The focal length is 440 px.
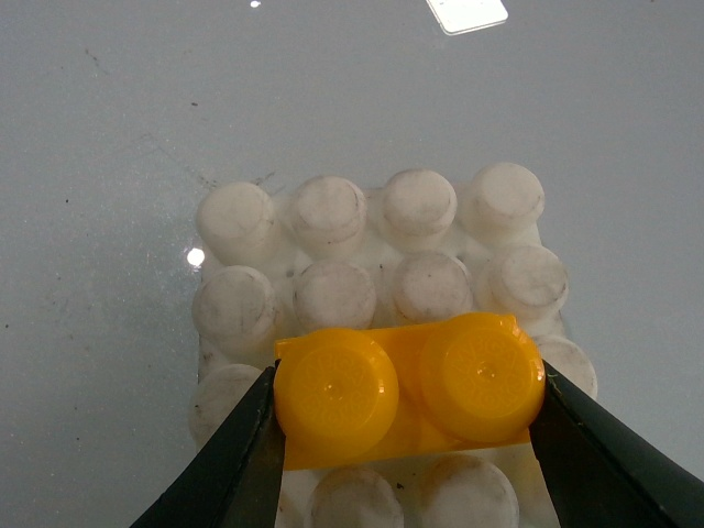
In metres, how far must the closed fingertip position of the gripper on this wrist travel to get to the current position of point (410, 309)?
0.033

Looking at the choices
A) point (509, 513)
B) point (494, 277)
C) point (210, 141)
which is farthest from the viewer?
point (210, 141)

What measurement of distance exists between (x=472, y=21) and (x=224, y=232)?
169 millimetres

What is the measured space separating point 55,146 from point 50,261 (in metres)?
0.055

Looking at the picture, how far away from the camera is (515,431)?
85 mm

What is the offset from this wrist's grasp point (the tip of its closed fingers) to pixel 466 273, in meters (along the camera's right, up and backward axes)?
(0.027, 0.020, -0.035)

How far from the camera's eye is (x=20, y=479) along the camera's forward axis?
140 mm

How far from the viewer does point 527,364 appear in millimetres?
86

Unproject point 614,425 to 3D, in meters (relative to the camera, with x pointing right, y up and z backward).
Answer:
(0.046, -0.027, -0.077)

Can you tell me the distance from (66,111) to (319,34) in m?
0.122

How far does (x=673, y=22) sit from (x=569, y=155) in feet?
0.349

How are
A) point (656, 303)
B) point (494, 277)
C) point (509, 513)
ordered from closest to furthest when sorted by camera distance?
point (509, 513) < point (494, 277) < point (656, 303)

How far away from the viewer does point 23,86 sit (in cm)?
20.0

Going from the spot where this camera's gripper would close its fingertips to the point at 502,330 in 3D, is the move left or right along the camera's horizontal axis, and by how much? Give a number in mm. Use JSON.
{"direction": "right", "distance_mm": 21}

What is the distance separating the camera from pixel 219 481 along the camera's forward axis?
0.066 metres

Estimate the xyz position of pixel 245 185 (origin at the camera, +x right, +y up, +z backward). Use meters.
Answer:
(-0.036, 0.029, -0.149)

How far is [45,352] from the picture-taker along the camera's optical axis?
0.509 feet

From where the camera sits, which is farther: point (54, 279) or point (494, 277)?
point (54, 279)

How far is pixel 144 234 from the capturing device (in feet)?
0.566

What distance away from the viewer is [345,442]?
82mm

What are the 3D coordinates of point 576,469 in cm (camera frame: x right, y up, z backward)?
(3.8, -3.4, -7.4)

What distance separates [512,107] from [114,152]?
176 millimetres

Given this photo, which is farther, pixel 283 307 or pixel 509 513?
pixel 283 307

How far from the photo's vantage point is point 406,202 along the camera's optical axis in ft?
0.471

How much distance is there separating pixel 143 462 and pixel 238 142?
0.128 metres

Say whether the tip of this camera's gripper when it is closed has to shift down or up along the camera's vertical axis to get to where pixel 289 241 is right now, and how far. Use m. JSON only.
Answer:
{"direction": "up", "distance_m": 0.031}

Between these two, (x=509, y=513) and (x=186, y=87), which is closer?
(x=509, y=513)
